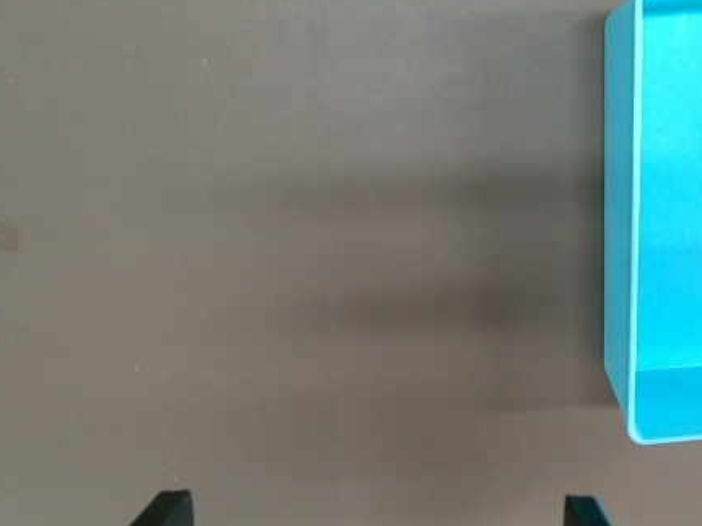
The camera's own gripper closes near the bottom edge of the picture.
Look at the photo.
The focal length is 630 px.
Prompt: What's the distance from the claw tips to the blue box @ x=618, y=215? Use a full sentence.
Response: The distance separating the blue box @ x=618, y=215 from the fingertips is 36.1cm.

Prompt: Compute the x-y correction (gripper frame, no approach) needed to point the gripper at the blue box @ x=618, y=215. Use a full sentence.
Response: Aligning the claw with the blue box @ x=618, y=215 in gripper coordinates takes 15.8cm to the right and 7.4cm up.

